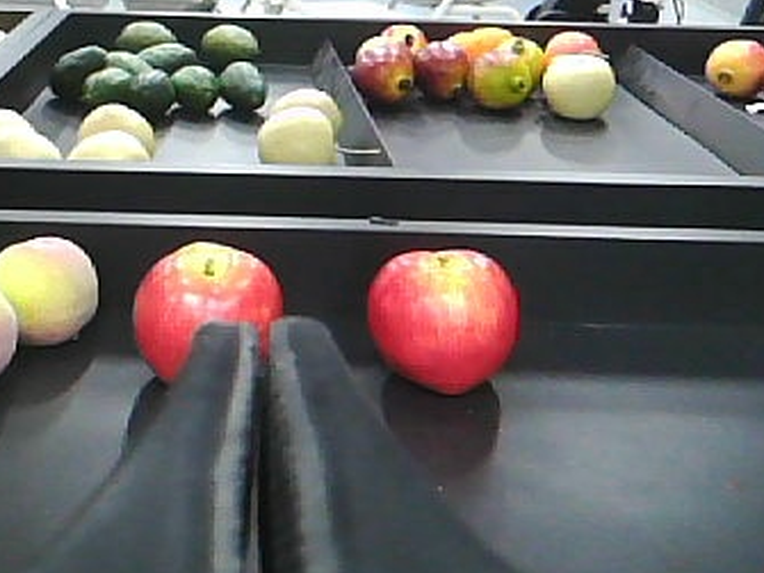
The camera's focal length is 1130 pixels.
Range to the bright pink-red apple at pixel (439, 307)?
70.2 centimetres
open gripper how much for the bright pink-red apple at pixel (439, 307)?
9.3 centimetres
